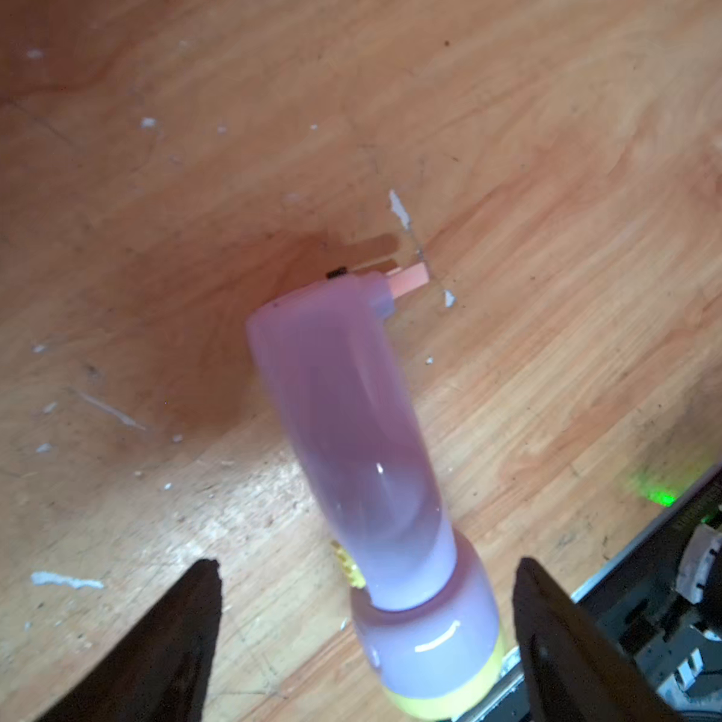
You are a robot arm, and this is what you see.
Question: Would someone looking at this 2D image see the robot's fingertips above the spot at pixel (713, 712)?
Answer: yes

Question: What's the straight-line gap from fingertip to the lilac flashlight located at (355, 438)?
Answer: 30 mm

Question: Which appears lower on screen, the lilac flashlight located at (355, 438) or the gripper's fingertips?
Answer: the gripper's fingertips

